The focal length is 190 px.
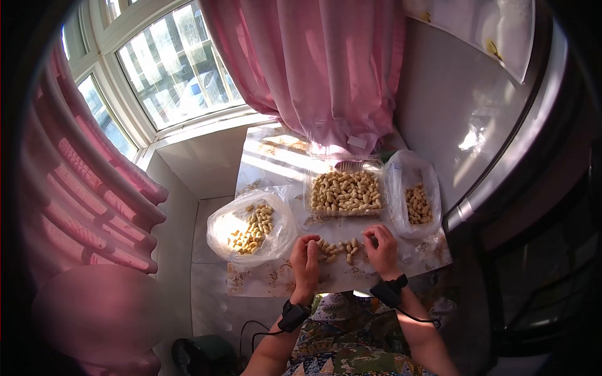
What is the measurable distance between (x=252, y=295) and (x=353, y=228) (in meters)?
0.308

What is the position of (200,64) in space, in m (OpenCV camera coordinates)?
(-0.483, -0.521, 0.612)

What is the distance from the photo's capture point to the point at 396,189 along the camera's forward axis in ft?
1.496

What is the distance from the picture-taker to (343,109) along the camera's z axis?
62.1 cm

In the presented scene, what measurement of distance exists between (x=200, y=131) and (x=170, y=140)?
0.199 meters

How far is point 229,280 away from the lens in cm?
41.6

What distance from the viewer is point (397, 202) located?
0.442m

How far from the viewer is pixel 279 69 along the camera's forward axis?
1.710 feet

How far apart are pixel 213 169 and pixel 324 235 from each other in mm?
777

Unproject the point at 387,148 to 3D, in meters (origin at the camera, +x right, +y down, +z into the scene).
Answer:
(0.263, -0.124, 0.623)

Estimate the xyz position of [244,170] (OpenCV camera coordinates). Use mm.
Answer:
(-221, -45, 610)

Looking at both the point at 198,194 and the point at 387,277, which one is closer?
the point at 387,277

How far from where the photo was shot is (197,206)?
1.146 meters

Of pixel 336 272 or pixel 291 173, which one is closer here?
pixel 336 272

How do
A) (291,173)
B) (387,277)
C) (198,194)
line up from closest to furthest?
(387,277) < (291,173) < (198,194)

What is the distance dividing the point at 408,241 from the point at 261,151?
550 mm

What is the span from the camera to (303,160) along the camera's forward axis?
622mm

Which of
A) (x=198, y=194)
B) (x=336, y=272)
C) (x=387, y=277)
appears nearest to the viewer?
(x=387, y=277)

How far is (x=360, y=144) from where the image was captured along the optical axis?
58.7 cm

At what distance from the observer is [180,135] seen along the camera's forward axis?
78.1 centimetres

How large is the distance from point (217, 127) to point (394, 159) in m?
0.756

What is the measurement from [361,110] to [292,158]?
11.51 inches
